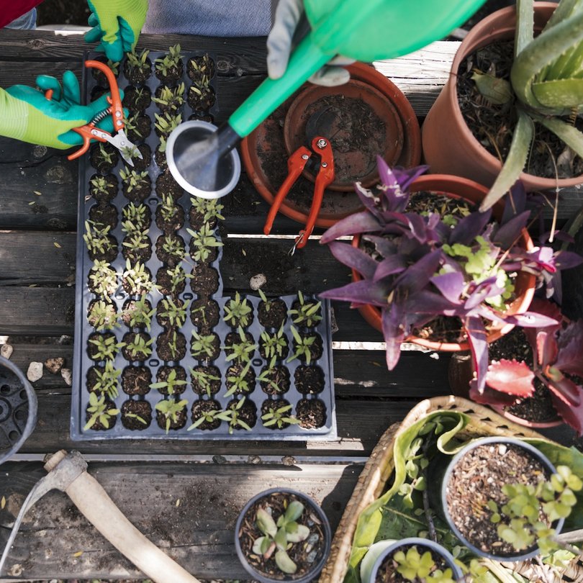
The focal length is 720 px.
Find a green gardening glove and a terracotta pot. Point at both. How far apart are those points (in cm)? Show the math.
Green gardening glove: pixel (36, 112), depth ≈ 90.5 cm
Terracotta pot: pixel (520, 282), depth ≈ 87.7 cm
Difference in the image plane ≈ 63.1 cm
Depth difference = 90.5 − 87.7 = 2.8 cm
Straight-line distance = √(difference in the image plane² + depth difference²) = √(63.1² + 2.8²) = 63.2 cm
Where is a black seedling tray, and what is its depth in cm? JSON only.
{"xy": [186, 326], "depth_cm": 92.3}
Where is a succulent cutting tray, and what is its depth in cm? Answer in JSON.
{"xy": [183, 310], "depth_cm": 92.3}
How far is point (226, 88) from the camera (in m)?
1.02
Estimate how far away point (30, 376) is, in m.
0.93
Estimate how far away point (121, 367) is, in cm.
91.2
